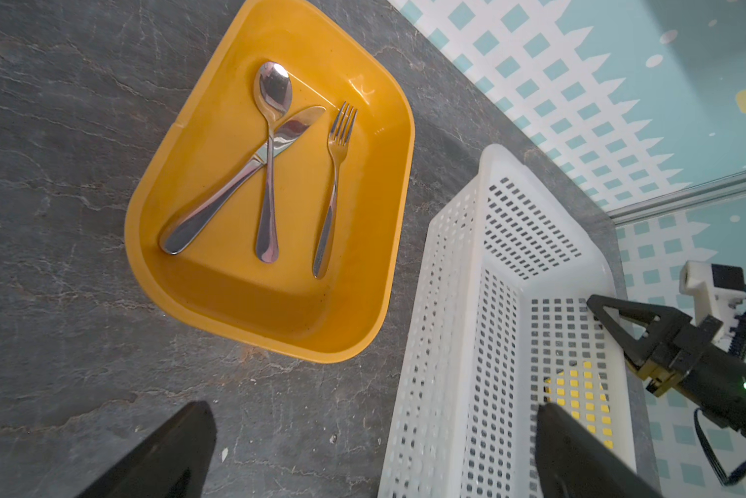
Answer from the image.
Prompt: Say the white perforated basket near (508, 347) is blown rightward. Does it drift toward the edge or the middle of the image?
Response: the edge

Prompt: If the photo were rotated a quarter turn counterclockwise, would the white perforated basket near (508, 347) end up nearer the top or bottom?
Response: top

